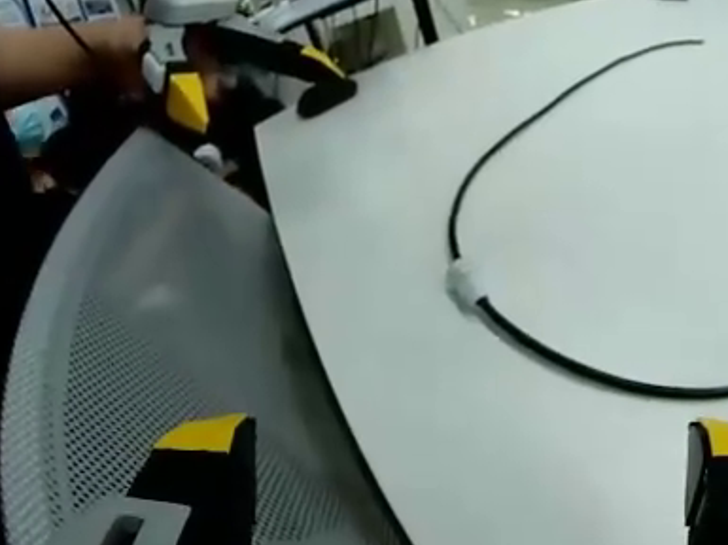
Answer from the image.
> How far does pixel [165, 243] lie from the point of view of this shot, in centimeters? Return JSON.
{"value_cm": 28.6}
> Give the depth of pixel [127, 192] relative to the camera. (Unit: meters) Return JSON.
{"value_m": 0.279}
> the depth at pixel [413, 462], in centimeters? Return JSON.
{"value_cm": 20.0}
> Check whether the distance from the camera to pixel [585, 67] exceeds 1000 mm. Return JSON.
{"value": false}
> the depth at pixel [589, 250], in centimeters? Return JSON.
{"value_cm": 24.2}
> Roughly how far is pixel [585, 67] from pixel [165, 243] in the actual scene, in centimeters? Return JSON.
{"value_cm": 52.4}
